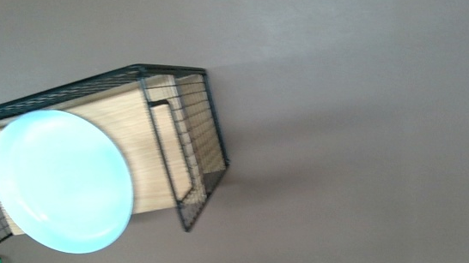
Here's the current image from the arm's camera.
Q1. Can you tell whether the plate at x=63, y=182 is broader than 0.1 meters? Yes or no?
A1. yes

